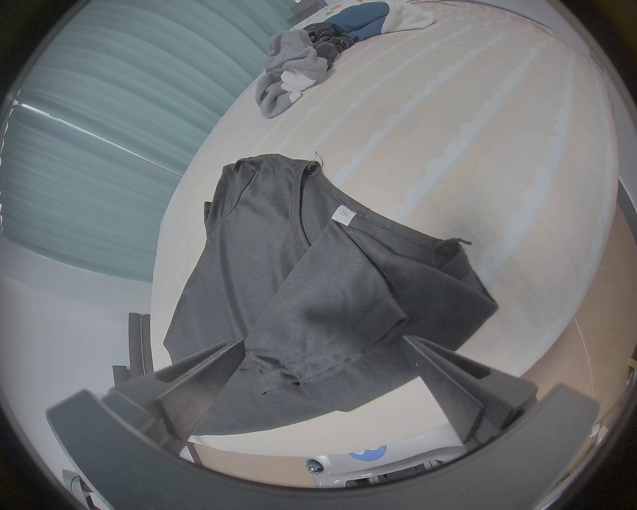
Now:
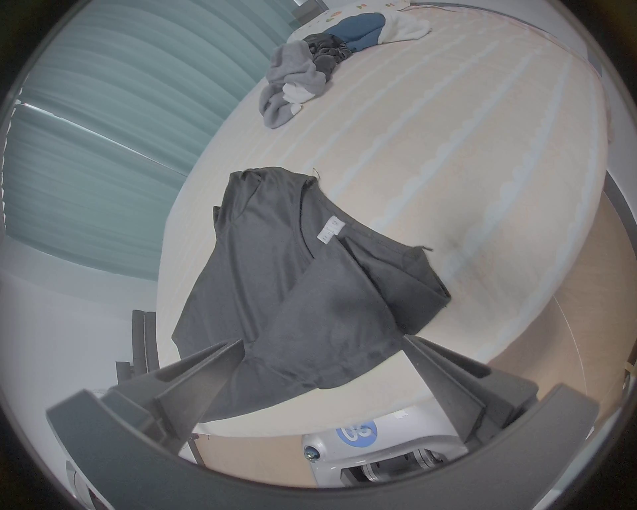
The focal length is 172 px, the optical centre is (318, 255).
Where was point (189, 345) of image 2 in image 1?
[180, 351]
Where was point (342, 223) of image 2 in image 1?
[353, 213]
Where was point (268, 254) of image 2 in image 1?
[263, 252]
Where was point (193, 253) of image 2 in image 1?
[184, 253]
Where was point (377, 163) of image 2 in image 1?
[391, 144]
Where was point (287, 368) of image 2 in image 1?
[286, 390]
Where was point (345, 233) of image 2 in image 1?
[356, 225]
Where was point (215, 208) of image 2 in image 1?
[206, 204]
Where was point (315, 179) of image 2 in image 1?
[317, 165]
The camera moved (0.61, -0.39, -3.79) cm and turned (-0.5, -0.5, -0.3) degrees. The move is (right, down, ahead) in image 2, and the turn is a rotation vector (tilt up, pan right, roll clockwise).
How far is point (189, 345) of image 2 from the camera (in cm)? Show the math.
Match in image 1: (180, 351)
Lens distortion: too large to triangulate
Depth by eye ≈ 35.9 cm
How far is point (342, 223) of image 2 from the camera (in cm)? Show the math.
Match in image 1: (353, 213)
Lens distortion: small
With the camera's turn undone = (353, 213) rotated by (0.5, 0.5, 0.3) degrees = (355, 212)
Parallax in x = 355 - 342 = 13 px
Pixels from centre = 355 - 318 = 37 px
Depth = (focal length * move right - pixels from centre * move ahead) / parallax = (172 * 0.61 - 37 * (-3.79)) / 13 = (104.92 - (-140.23)) / 13 = 245.15 / 13 = 18.9 cm
